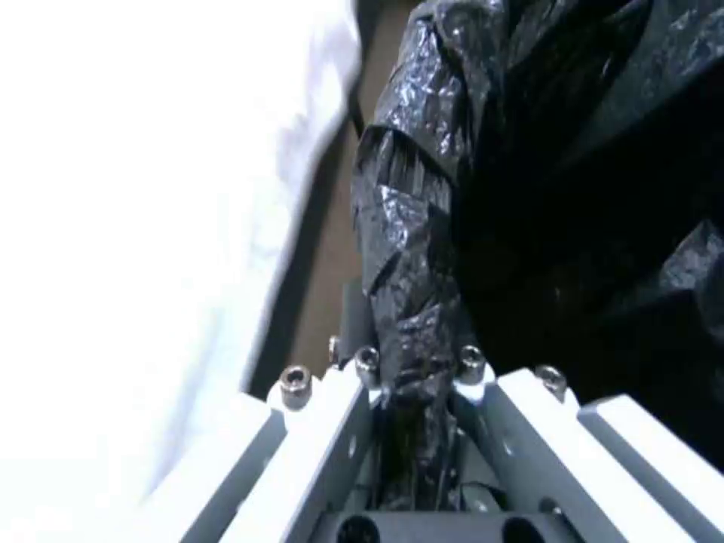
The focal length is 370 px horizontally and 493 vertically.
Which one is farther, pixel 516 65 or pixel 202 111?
pixel 202 111

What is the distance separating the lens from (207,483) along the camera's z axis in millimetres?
68

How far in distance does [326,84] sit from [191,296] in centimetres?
29.1

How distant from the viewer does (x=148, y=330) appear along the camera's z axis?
0.228 metres

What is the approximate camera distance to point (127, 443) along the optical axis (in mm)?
214

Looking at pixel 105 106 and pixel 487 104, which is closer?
pixel 487 104

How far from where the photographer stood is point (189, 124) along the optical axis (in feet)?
0.874

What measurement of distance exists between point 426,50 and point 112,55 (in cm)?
20.3

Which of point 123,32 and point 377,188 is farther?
point 123,32

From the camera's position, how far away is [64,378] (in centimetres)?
18.5

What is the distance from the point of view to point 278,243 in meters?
0.404

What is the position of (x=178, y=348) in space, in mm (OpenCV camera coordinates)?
(-124, 39, 251)

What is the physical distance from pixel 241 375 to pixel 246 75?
0.667 feet

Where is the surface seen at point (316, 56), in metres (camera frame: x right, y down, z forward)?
(-0.051, -0.191, 0.435)

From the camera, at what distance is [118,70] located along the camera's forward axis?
0.736ft

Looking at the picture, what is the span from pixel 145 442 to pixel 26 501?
61mm

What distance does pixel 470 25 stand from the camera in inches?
5.03

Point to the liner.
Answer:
[411, 317]
